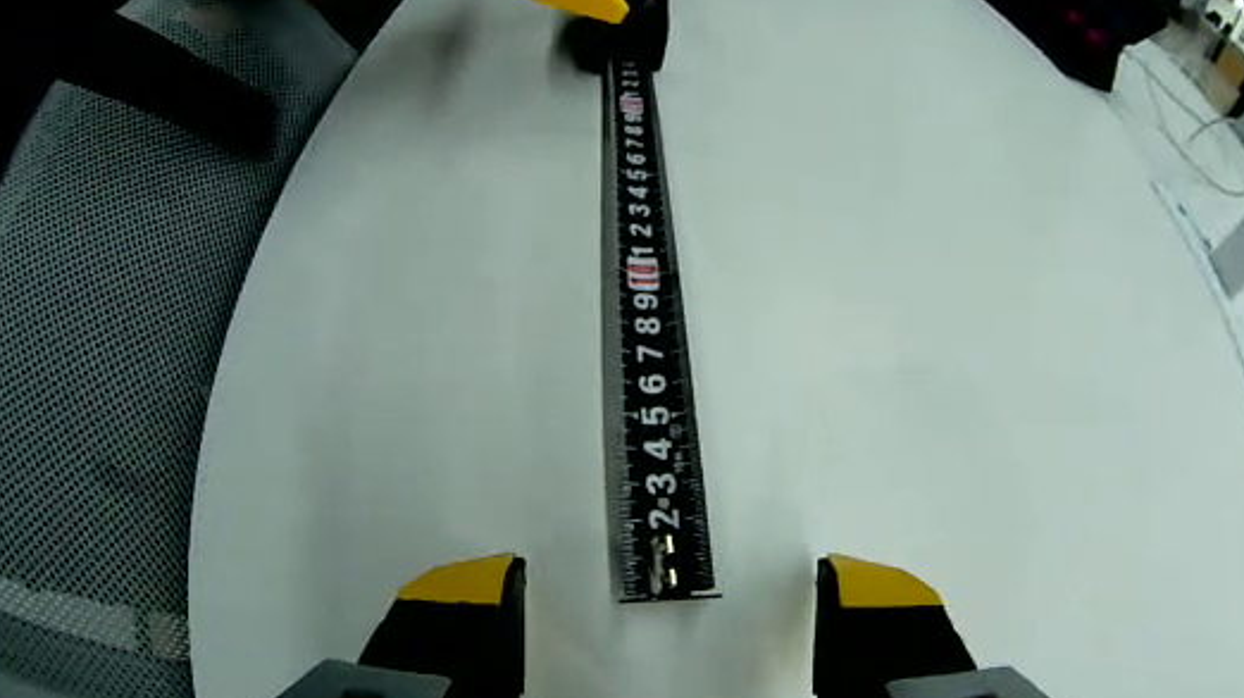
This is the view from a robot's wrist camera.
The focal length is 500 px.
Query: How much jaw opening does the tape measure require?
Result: roughly 2.5 centimetres
